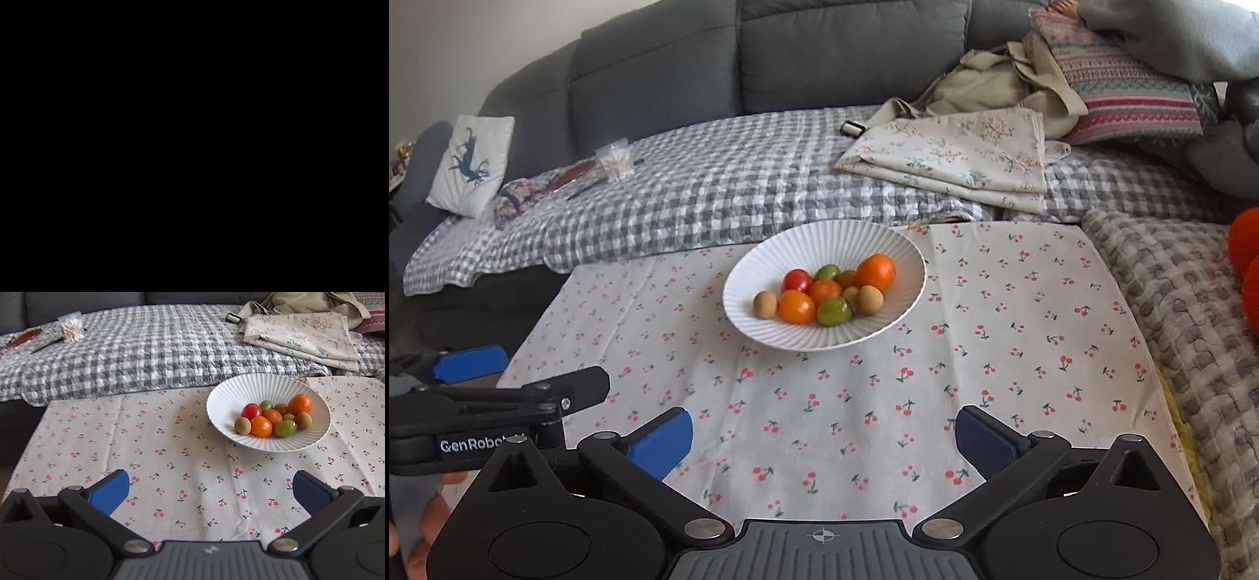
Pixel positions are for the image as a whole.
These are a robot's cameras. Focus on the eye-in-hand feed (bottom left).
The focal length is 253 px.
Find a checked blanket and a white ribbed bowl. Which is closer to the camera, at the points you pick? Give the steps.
Checked blanket: pixel (146, 354), depth ≈ 54.5 cm
White ribbed bowl: pixel (312, 436), depth ≈ 37.6 cm
Comparison: 37.6 < 54.5
Answer: white ribbed bowl
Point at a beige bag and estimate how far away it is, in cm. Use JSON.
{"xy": [309, 294], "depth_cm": 75.6}
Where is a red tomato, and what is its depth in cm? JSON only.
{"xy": [250, 411], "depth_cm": 42.0}
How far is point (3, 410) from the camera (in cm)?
50.0
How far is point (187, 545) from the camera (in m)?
0.062
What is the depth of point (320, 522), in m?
0.070
